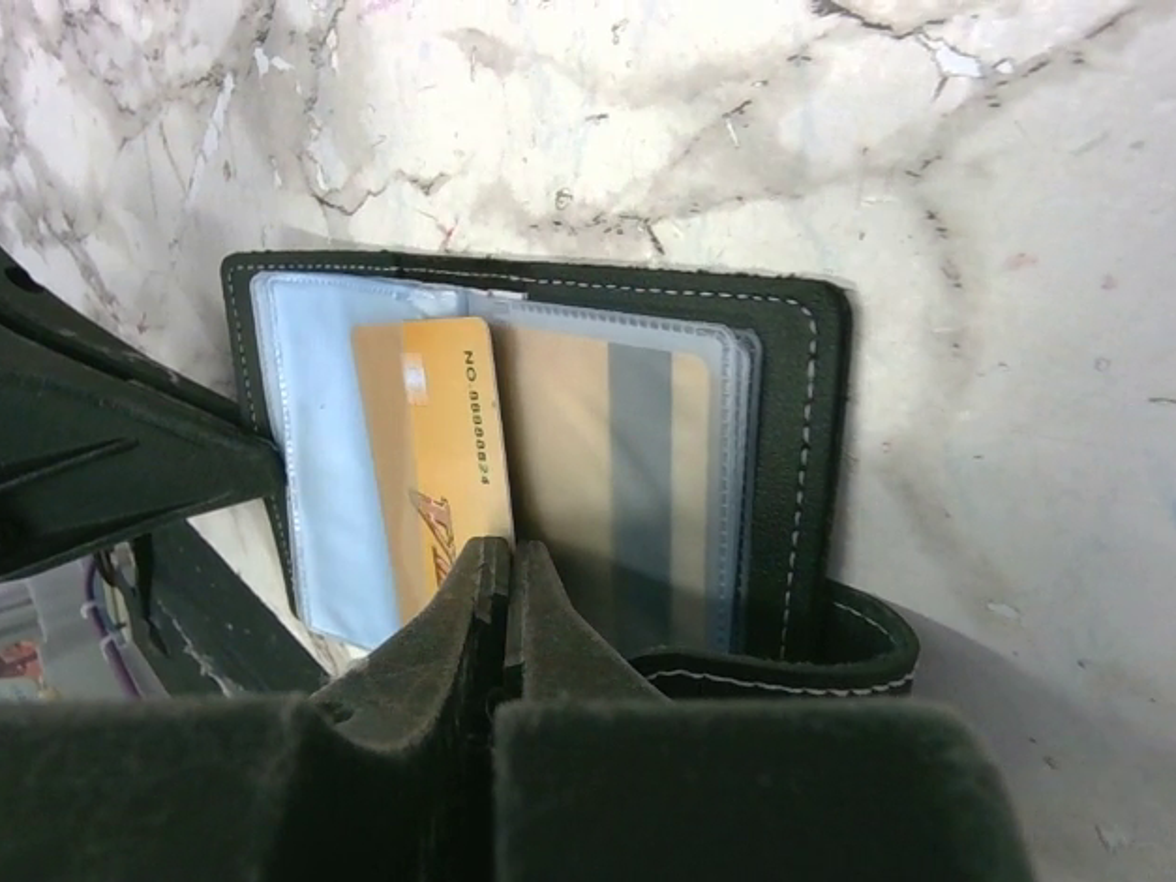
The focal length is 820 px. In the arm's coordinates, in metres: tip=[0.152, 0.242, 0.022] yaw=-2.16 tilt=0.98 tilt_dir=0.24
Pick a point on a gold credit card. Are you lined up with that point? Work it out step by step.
Gold credit card: at (424, 361)
Where the gripper would land if lowered vertically: (562, 542)
Gap right in the picture: about -0.024 m
Gap up in the picture: about 0.034 m
Picture right, in the arm's axes = (cos(yaw), sin(yaw)) = (cos(-2.16), sin(-2.16)) = (-0.556, -0.831)
Picture up, in the arm's axes = (-sin(yaw), cos(yaw)) = (0.831, -0.556)
Move = gap right * picture right + gap up * picture up = -0.024 * (-0.556, -0.831) + 0.034 * (0.831, -0.556) = (0.042, 0.001) m
Target = tip + move = (0.152, 0.242) + (0.042, 0.001) = (0.194, 0.243) m
Distance to move = sqrt(0.042^2 + 0.001^2) = 0.042 m
Lined up (within 0.02 m)? 0.042 >= 0.02, so no
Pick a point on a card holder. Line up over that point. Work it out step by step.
Card holder: at (828, 646)
Where the gripper would land if lowered vertically: (562, 542)
Gap right in the picture: about 0.056 m
Gap up in the picture: about 0.000 m
Picture right, in the arm's axes = (cos(yaw), sin(yaw)) = (cos(-2.16), sin(-2.16)) = (-0.556, -0.831)
Picture up, in the arm's axes = (-sin(yaw), cos(yaw)) = (0.831, -0.556)
Move = gap right * picture right + gap up * picture up = 0.056 * (-0.556, -0.831) + 0.000 * (0.831, -0.556) = (-0.031, -0.047) m
Target = tip + move = (0.152, 0.242) + (-0.031, -0.047) = (0.121, 0.195) m
Distance to move = sqrt((-0.031)^2 + (-0.047)^2) = 0.056 m
Lined up before the move (within 0.02 m)? 0.056 >= 0.02, so no
